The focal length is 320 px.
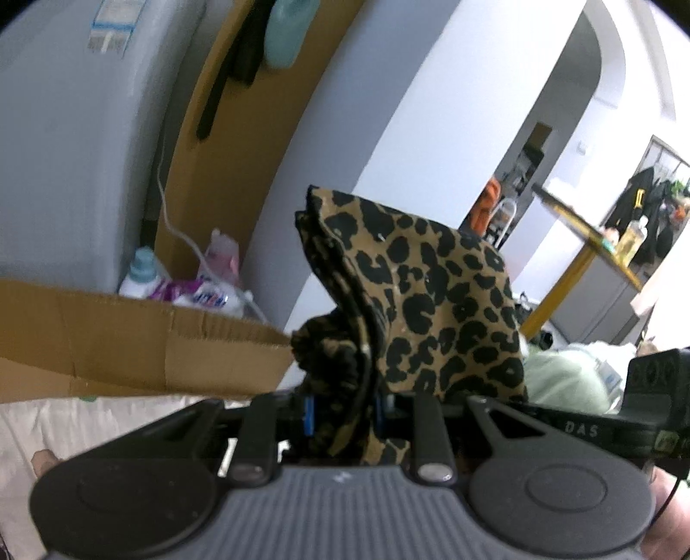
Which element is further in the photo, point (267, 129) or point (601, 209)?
point (601, 209)

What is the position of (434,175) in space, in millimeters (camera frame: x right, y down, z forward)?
(151, -205, 467)

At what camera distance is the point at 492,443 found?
0.215 ft

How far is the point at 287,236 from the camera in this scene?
2.181 ft

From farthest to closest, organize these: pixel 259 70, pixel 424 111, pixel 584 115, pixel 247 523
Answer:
pixel 584 115 > pixel 259 70 > pixel 424 111 > pixel 247 523

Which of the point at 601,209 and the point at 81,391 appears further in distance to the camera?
the point at 601,209

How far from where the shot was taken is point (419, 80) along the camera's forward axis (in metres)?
0.36

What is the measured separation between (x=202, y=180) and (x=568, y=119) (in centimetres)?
320.1

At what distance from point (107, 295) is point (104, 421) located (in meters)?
0.24

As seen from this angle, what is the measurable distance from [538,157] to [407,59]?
3.47 metres

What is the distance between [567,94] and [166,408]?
12.209ft

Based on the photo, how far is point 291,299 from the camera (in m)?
0.62

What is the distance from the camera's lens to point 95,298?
426 mm

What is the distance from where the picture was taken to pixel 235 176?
26.82 inches

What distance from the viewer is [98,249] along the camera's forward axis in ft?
1.38

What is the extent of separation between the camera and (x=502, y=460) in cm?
5.8

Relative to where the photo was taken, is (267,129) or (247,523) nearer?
(247,523)

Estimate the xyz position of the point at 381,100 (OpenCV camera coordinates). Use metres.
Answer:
(0.064, -0.315, 0.419)

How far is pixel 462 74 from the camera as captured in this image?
36.3 cm

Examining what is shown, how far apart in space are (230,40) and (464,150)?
545 mm

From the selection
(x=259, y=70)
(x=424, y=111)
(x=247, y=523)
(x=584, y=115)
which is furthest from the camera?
(x=584, y=115)

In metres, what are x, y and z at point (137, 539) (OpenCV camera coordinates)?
(-0.034, 0.039, 0.034)

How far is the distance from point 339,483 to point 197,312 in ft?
1.70
